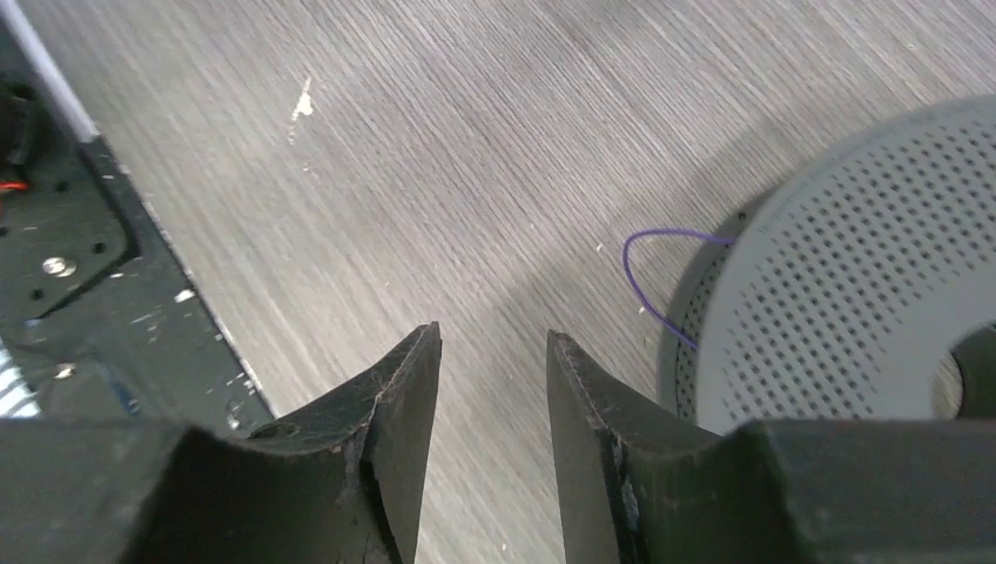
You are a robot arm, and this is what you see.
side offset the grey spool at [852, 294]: right 0.115 m
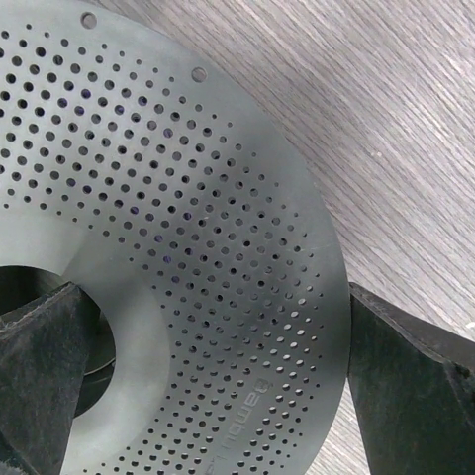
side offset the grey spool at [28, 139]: left 0.049 m
